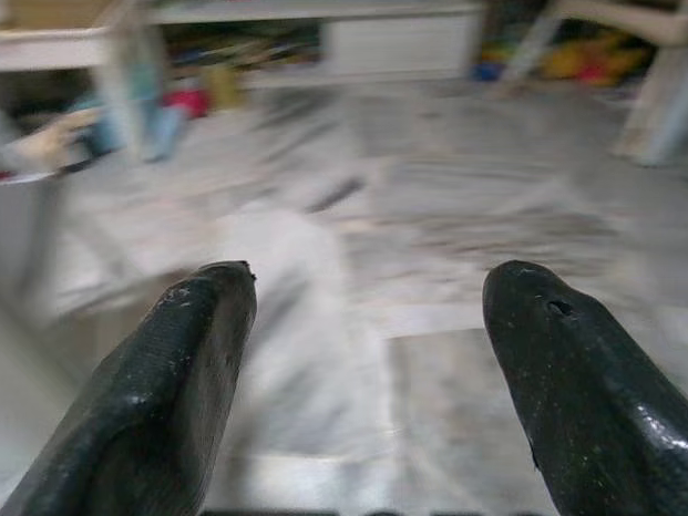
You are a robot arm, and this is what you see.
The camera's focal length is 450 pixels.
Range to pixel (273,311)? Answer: The z-distance from the camera to pixel (273,311) is 1.002 metres.
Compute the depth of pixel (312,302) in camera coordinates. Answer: Pixel (312,302) sits 1.019 metres from the camera.
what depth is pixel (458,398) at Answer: The distance from the camera to pixel (458,398) is 0.859 metres.
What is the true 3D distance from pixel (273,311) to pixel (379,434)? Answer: Straight-line distance, pixel (273,311) to pixel (379,434): 0.350 metres.
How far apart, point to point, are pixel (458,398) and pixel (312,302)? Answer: The straight-line distance between pixel (458,398) and pixel (312,302) is 0.366 metres.
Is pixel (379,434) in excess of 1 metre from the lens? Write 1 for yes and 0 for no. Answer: 0
